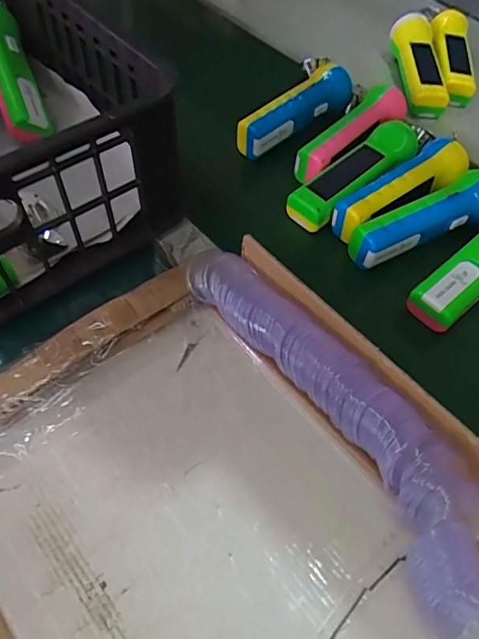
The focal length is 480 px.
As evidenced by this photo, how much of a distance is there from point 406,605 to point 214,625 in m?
0.12

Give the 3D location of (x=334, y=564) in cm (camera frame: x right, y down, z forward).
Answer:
(6.0, 15.5, 30.5)

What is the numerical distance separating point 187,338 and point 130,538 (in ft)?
0.50

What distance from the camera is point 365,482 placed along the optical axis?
1.092ft

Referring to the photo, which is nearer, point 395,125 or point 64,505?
point 64,505

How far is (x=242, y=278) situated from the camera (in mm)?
385

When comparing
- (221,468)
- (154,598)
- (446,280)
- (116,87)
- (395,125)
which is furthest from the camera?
(395,125)

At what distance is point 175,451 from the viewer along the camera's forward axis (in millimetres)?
345

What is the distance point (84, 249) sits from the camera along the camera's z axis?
1.406 ft

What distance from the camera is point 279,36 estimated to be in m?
0.85

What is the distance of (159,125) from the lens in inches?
15.05

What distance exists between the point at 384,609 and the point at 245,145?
456 millimetres

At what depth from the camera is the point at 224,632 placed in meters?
0.29

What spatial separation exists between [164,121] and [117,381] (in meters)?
0.21

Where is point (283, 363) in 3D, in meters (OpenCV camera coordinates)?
(0.033, 0.032, 0.354)

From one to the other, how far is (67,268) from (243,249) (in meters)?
0.15

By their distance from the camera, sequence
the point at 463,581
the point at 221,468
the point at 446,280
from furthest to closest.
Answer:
the point at 446,280 > the point at 221,468 > the point at 463,581

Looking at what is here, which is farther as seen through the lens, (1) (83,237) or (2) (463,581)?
(1) (83,237)

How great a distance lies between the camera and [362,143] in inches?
20.34

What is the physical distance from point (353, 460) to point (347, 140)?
349 mm

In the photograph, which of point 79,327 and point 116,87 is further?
point 116,87

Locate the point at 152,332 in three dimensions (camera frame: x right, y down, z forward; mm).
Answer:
(-69, 10, 385)

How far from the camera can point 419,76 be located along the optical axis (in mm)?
594
